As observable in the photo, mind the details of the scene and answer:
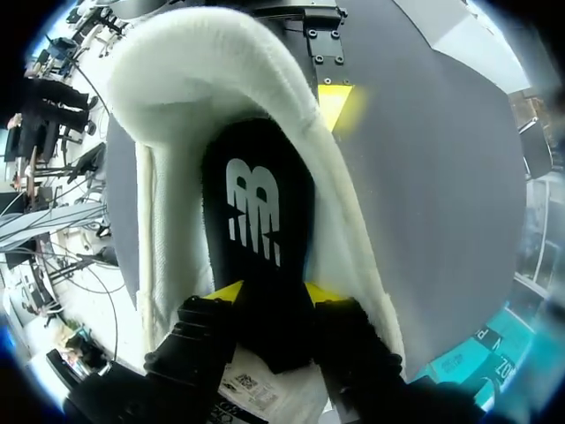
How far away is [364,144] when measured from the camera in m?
0.12

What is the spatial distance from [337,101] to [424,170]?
3.90 inches

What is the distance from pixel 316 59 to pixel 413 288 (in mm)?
198

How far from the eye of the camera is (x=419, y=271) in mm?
128

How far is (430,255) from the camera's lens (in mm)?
125

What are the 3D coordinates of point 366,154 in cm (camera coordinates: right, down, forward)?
(6.7, -4.4, 12.2)

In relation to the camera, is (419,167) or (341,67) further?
(419,167)

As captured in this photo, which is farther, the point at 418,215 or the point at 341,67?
the point at 418,215

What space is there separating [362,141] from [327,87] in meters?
0.06

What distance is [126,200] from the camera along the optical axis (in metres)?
0.15

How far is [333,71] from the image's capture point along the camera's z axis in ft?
0.26

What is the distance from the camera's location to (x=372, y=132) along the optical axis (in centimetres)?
11.8

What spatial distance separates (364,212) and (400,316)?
0.396ft

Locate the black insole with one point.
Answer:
(260,220)

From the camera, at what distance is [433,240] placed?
4.86 inches

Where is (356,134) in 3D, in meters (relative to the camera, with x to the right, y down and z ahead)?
(0.059, -0.059, 0.120)

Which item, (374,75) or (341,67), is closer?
(341,67)

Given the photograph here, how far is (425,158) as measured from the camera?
11.5 centimetres
